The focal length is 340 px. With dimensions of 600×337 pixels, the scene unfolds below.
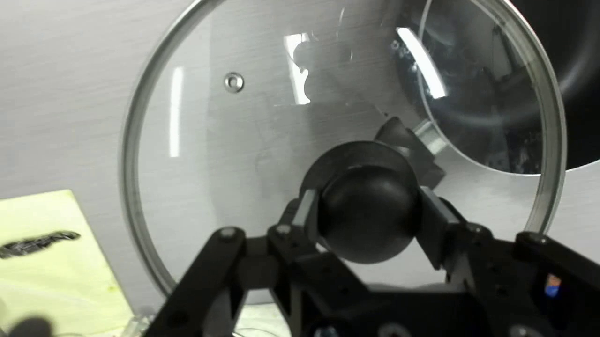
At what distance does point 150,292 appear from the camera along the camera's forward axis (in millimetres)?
562

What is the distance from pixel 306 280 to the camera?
94 millimetres

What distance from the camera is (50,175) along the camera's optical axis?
46.8 centimetres

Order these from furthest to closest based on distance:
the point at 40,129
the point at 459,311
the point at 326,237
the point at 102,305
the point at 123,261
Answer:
the point at 102,305
the point at 123,261
the point at 40,129
the point at 326,237
the point at 459,311

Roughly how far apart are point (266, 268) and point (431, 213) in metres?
0.075

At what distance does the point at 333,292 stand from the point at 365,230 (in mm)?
70

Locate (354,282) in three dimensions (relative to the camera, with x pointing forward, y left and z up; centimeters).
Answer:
(9.0, -1.4, -2.9)

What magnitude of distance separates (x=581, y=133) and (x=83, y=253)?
65.6 centimetres

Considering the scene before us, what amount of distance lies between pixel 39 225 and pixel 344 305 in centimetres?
57.8

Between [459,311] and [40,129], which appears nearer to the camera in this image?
[459,311]

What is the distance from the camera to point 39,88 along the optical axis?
1.363 ft

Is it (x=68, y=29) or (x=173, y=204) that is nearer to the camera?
(x=68, y=29)

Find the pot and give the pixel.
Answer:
(579, 69)

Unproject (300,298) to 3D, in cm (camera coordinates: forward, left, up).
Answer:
(9.8, 0.0, -3.7)

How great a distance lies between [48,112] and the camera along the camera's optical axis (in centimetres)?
42.9

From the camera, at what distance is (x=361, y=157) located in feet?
0.537

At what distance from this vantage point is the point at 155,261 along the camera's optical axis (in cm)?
21.9

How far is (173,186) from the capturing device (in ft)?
1.458
